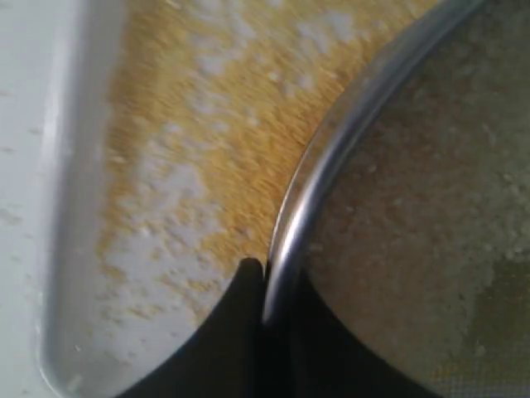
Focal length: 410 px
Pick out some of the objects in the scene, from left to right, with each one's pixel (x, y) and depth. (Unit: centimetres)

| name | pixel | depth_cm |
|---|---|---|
| white plastic tray | [99, 332] | 16.0 |
| yellow crumb | [116, 274] | 15.5 |
| yellow crumb | [138, 313] | 16.1 |

